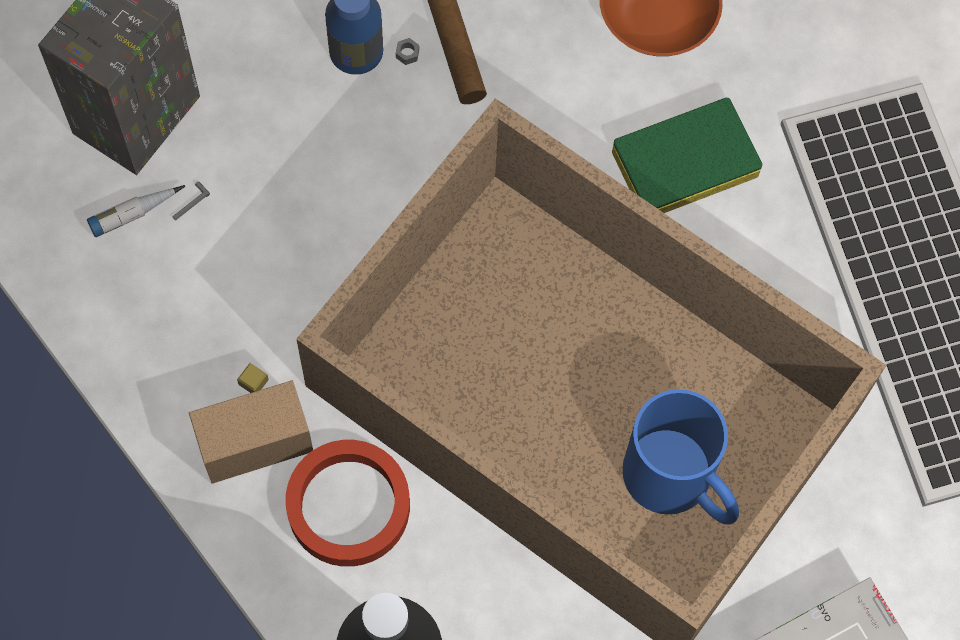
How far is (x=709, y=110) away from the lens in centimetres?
181.6

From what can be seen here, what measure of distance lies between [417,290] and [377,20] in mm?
232

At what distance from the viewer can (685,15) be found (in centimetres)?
187.0

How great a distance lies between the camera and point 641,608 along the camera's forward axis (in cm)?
162.4

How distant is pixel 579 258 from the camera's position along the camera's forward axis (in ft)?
5.88

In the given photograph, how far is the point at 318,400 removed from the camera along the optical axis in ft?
5.73

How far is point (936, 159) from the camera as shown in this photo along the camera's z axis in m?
1.81

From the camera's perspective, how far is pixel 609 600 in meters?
1.67

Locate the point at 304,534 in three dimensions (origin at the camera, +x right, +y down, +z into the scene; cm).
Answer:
(-14.0, 17.2, 168.4)

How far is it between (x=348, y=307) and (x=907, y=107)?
0.53 meters

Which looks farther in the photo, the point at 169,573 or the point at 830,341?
the point at 169,573

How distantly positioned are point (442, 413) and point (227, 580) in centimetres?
22.2

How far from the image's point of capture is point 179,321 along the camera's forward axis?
1.77 meters

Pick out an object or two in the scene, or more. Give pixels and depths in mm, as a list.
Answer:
- box (251, 431): 1673 mm

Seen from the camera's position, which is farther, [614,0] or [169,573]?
[169,573]

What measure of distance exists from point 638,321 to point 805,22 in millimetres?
325

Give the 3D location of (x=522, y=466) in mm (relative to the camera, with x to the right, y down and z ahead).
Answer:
(35, 120, 1728)

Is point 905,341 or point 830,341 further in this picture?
point 905,341
